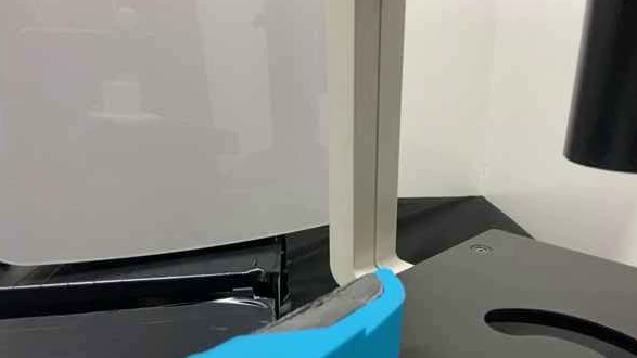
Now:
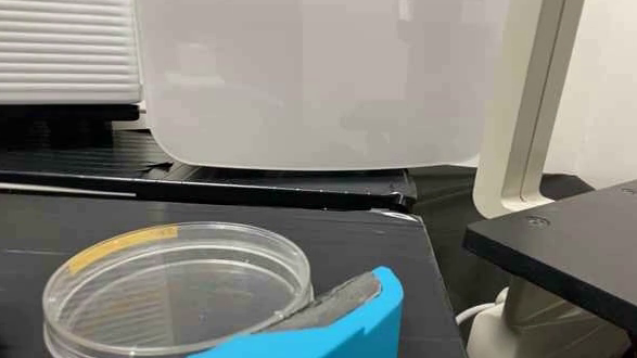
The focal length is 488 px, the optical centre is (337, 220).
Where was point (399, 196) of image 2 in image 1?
[261, 273]
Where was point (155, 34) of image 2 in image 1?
out of view
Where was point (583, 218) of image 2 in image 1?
[420, 293]
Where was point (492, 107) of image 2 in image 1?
[329, 181]
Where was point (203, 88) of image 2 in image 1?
[25, 184]
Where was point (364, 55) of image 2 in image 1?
[205, 131]
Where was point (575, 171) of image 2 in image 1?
[480, 192]
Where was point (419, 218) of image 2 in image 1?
[270, 303]
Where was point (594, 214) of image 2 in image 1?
[433, 285]
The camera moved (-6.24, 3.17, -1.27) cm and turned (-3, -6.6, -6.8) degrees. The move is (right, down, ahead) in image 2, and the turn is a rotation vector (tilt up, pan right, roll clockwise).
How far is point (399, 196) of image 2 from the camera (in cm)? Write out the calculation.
In image 1: (261, 273)
Lens distortion: small
Without the rotation = (261, 273) rotated by (3, 6.6, 6.8) degrees = (314, 241)
Parallax in x = 314 - 399 = -85 px
Pixels from centre = 314 - 337 = -23 px
Depth = (focal length * move right - pixels from centre * move ahead) / parallax = (488 * (-6.24) - (-23) * (-1.27)) / (-85) = (-3045.12 - 29.21) / (-85) = -3074.33 / (-85) = 36.2 cm
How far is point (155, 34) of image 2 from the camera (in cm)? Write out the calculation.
In image 1: out of view, so can't triangulate
Depth ≈ 32.1 cm
